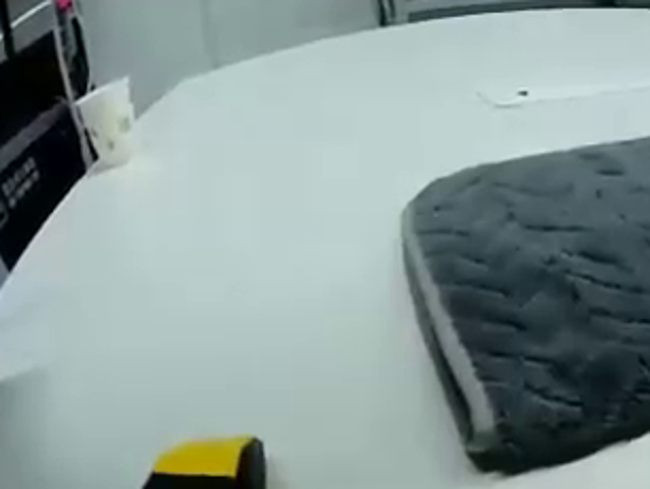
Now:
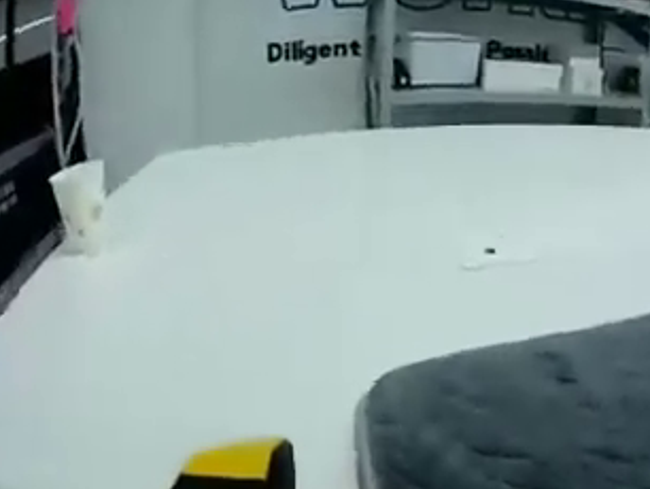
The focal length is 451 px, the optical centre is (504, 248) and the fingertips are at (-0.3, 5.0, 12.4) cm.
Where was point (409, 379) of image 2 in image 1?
[454, 180]
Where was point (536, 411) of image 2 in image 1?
[586, 196]
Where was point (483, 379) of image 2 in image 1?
[530, 175]
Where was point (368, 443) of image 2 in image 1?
[415, 230]
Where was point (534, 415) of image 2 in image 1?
[584, 199]
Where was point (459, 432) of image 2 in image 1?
[511, 214]
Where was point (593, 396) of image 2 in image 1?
[642, 184]
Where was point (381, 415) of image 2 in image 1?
[427, 207]
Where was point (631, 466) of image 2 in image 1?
out of view
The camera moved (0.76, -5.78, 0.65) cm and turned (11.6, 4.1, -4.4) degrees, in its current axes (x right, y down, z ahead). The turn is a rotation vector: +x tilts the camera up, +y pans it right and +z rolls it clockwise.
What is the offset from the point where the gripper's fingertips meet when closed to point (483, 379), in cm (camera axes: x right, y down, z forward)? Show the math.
Same point in image 1: (530, 175)
Lens distortion: small
Corrected for the turn = (530, 175) rotated by (-11.6, -4.1, 4.4) degrees = (499, 268)
Parallax in y = 268 - 379 = -111 px
Pixels from centre = 268 - 248 = 20 px
Depth = (focal length * move down - pixels from centre * move ahead) / parallax = (451 * (-5.78) - 20 * 0.65) / (-111) = (-2606.78 - 13) / (-111) = -2619.78 / (-111) = 23.6 cm
Right of the camera ≈ -1.2 cm
Down from the camera ≈ 7.1 cm
From the fingertips = (right, down, depth) - fingertips = (-1.2, 7.1, 23.6) - (-0.3, 5.0, 12.4) = (-0.9, 2.1, 11.2) cm
Would closing now pinch that exact spot? no
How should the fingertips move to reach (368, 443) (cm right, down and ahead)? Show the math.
Same point in image 1: (415, 230)
Lens distortion: too large to triangulate
Depth ≈ 18.1 cm
Right of the camera ≈ -6.1 cm
Down from the camera ≈ 8.7 cm
From the fingertips = (right, down, depth) - fingertips = (-6.1, 8.7, 18.1) - (-0.3, 5.0, 12.4) = (-5.8, 3.7, 5.7) cm
Would closing now pinch that exact spot? no
